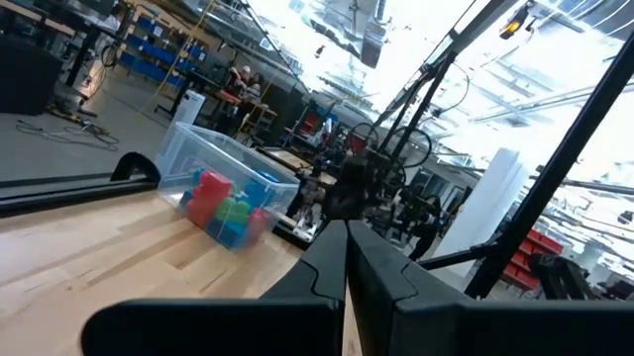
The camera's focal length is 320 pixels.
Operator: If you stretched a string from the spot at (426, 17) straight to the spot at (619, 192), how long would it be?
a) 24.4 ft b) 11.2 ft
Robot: b) 11.2 ft
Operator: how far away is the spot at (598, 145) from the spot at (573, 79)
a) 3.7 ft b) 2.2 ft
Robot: a) 3.7 ft
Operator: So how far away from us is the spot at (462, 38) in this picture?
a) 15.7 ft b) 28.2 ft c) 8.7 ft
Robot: c) 8.7 ft
